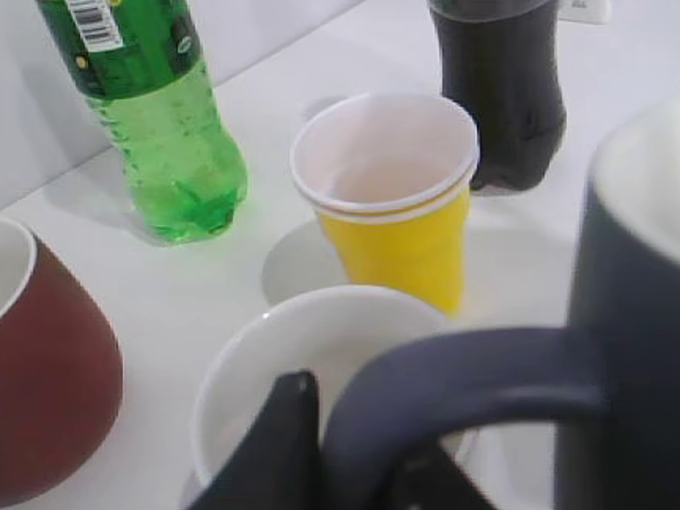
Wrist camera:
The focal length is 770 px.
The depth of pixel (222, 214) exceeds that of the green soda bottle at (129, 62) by 7.7 cm.
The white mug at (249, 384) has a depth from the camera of 23.7 cm.
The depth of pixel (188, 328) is 36.1 cm.
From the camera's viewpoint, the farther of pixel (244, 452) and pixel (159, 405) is pixel (159, 405).
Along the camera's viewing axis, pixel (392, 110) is 31.6 cm out.
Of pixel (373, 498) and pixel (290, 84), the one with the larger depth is pixel (290, 84).
